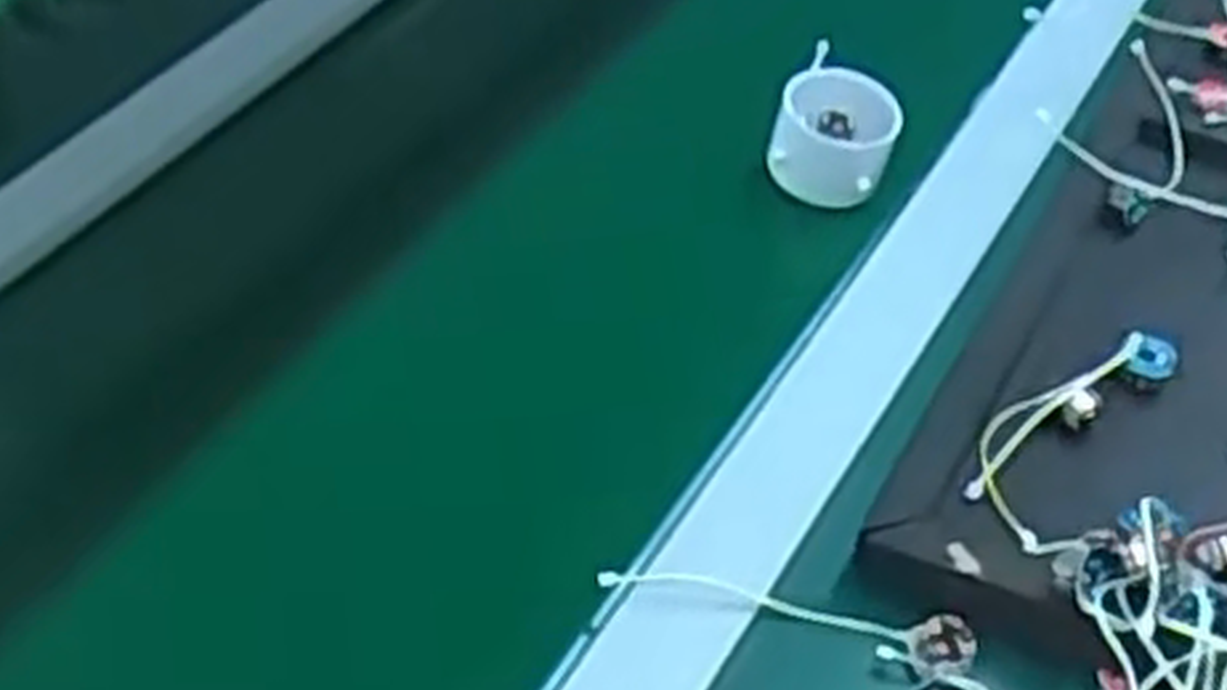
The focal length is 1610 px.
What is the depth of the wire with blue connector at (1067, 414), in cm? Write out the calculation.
Edges: (1147, 333), (1024, 554)
Physical span ≈ 8.8 cm
Span in the image = √((1147 − 1024)² + (554 − 333)²) = 253 px
Distance from the camera = focal length × physical span ÷ span in the image = 1610 × 8.8 ÷ 253 = 56.0 cm
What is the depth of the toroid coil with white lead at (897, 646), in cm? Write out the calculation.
Edges: (601, 589), (976, 651)
Physical span ≈ 12.1 cm
Span in the image = √((976 − 601)² + (651 − 589)²) = 380 px
Distance from the camera = focal length × physical span ÷ span in the image = 1610 × 12.1 ÷ 380 = 51.3 cm
